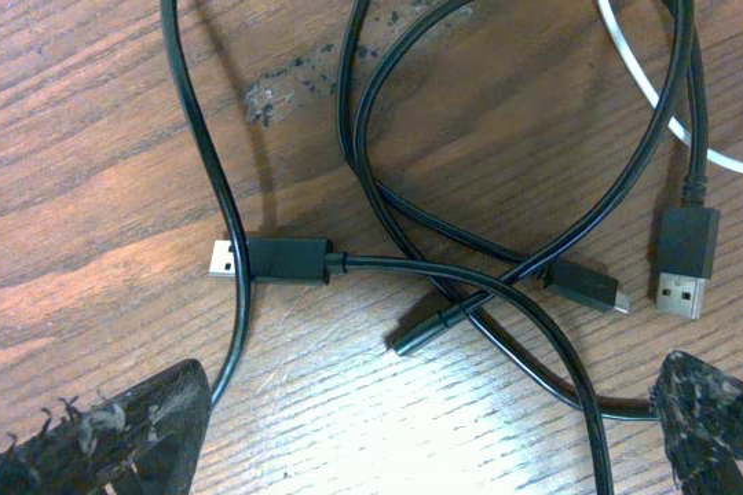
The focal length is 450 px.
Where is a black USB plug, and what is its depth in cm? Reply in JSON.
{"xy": [691, 222], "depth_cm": 13.3}
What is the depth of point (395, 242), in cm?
14.5
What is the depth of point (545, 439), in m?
0.15
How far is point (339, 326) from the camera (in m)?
0.15
